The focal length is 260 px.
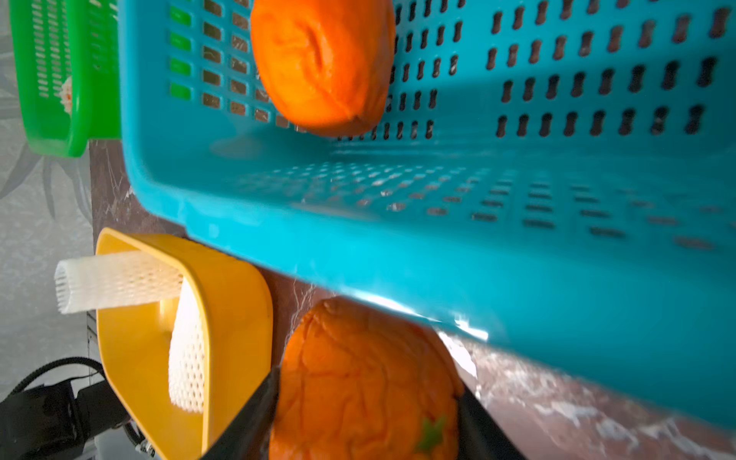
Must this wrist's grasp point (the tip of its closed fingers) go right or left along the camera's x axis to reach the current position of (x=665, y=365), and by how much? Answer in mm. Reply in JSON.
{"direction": "right", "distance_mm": 36}

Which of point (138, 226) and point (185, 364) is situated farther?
point (138, 226)

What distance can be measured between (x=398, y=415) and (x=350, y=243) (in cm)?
4.2

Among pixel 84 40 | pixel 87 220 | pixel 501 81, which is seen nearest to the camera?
pixel 501 81

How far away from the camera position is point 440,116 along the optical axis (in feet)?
0.466

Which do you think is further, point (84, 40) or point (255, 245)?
point (84, 40)

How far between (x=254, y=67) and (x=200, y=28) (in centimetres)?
2.9

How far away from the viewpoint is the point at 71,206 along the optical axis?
537mm

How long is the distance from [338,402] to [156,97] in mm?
146

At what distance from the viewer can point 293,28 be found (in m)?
0.105

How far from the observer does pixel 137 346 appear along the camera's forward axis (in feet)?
1.038

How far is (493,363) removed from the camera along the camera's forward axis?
5.41 inches

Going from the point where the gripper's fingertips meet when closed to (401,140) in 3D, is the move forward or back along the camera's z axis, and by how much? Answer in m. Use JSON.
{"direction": "forward", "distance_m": 0.060}

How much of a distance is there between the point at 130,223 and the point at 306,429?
1.622 ft

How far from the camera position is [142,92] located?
0.118 meters

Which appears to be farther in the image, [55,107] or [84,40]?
[55,107]

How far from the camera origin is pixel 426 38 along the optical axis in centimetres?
14.6

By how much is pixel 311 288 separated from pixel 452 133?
14.3cm

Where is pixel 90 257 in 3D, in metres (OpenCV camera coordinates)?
(-0.252, 0.023, 0.243)

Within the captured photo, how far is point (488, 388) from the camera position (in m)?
0.139

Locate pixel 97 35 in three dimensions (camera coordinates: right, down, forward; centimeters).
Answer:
(-19.6, -13.7, 19.3)

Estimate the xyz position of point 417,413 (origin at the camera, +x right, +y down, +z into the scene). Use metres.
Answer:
(0.014, 0.041, 0.063)

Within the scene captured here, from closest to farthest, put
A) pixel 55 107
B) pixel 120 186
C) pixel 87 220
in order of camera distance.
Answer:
pixel 55 107, pixel 120 186, pixel 87 220

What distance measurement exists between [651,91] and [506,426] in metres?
0.154

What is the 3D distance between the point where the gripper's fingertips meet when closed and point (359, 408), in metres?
0.033

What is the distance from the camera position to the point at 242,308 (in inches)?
7.68

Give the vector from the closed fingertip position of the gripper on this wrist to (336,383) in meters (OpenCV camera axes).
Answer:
(-0.007, -0.013, -0.027)
